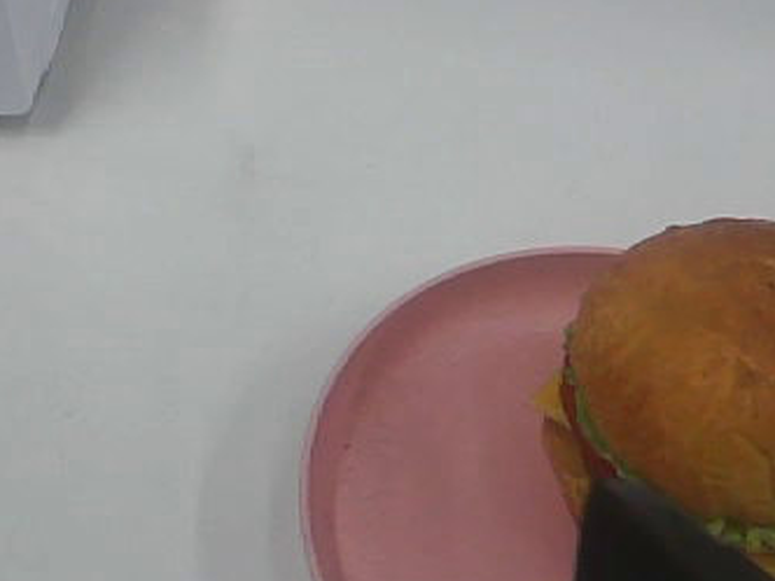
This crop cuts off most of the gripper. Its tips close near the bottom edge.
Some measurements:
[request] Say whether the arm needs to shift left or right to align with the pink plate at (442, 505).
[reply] Right
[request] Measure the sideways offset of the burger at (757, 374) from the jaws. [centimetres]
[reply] 13.4 centimetres to the right
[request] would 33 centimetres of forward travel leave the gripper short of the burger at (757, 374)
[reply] No
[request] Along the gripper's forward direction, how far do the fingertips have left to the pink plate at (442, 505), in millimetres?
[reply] 234 millimetres
